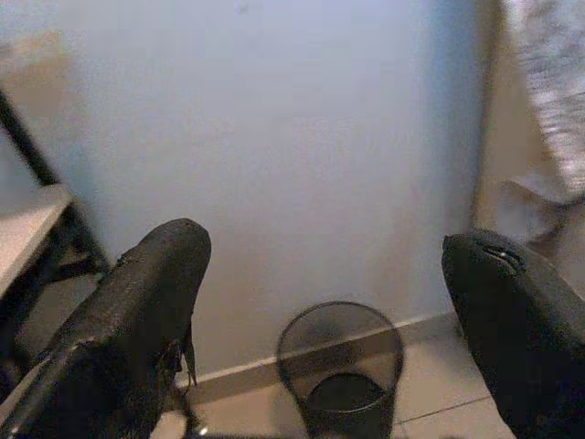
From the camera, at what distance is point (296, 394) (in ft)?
2.440

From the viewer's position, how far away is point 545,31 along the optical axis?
47.1 centimetres

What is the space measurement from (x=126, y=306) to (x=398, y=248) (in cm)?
80.4

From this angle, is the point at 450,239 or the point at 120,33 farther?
the point at 120,33

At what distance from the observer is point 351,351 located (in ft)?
2.992

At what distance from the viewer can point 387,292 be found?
0.866 meters

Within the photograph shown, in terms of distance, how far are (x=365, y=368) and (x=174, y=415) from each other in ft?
1.529

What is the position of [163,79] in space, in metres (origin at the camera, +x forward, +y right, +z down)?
(0.579, -0.207, -0.221)

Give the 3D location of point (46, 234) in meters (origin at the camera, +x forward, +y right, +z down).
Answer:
(0.524, -0.353, 0.019)

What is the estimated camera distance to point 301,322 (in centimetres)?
86.2

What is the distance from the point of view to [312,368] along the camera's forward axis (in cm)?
91.6

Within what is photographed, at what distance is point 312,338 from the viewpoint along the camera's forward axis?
889mm

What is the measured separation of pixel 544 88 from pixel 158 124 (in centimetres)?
56.6

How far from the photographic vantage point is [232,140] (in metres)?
0.647

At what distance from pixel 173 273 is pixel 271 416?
926 mm

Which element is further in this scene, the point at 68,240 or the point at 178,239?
the point at 68,240

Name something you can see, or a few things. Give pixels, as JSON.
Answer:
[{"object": "round black mesh bin", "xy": [340, 371]}]

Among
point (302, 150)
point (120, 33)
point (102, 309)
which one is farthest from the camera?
point (302, 150)
